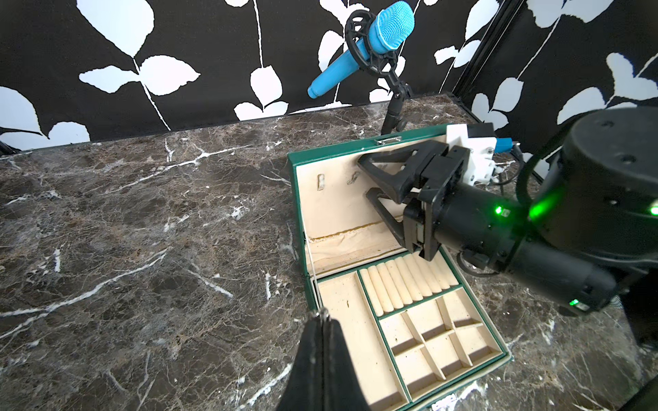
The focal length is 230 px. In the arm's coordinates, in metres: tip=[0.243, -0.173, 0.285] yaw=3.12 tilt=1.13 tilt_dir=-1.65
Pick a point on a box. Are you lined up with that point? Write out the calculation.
Box: at (423, 340)
Where the gripper would land if it went straight down: (299, 370)
Error right in the picture ≈ 0.161 m
Error up in the picture ≈ 0.029 m
Picture right, in the arm's axes = (cos(yaw), sin(yaw)) = (cos(3.12), sin(3.12)) = (-1.000, 0.022)
Picture up, in the arm's axes = (-sin(yaw), cos(yaw)) = (-0.022, -1.000)
Move = error right × picture right + error up × picture up = 0.161 × (-1.000, 0.022) + 0.029 × (-0.022, -1.000) = (-0.162, -0.025) m
Goal = tip + move = (0.243, -0.173) + (-0.162, -0.025) = (0.081, -0.198) m
Length of the move = √((-0.162)² + (-0.025)²) = 0.164 m
Lined up (within 0.02 m)? 0.164 ≥ 0.02, so no
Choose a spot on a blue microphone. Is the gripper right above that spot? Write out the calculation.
Blue microphone: at (391, 27)
Where the gripper would land if it went straight down: (299, 370)
Error right in the picture ≈ 0.091 m
Error up in the picture ≈ 0.333 m
Picture right, in the arm's axes = (cos(yaw), sin(yaw)) = (cos(3.12), sin(3.12)) = (-1.000, 0.022)
Picture up, in the arm's axes = (-sin(yaw), cos(yaw)) = (-0.022, -1.000)
Move = error right × picture right + error up × picture up = 0.091 × (-1.000, 0.022) + 0.333 × (-0.022, -1.000) = (-0.098, -0.331) m
Goal = tip + move = (0.243, -0.173) + (-0.098, -0.331) = (0.145, -0.504) m
Length of the move = √((-0.098)² + (-0.331)²) = 0.345 m
Lined up (within 0.02 m)? 0.345 ≥ 0.02, so no
